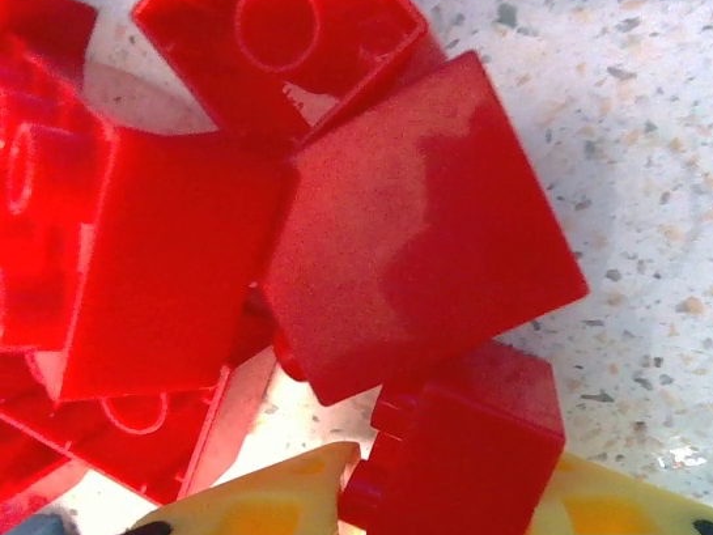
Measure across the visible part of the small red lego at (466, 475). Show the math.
Actual size ≈ 2.5 cm
Edge pixels: (376, 440), (537, 503)
Size in the image = sqrt((537 - 376)^2 + (503 - 440)^2) = 173 px
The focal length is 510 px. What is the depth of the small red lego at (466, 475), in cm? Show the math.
Distance from the camera = focal length * actual size / size in the image = 510 * 2.5 / 173 = 7.4 cm
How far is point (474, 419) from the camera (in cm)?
6.8
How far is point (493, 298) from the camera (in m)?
0.062
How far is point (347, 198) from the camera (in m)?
0.063
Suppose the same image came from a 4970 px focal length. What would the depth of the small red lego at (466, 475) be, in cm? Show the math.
Distance from the camera = focal length * actual size / size in the image = 4970 * 2.5 / 173 = 71.8 cm
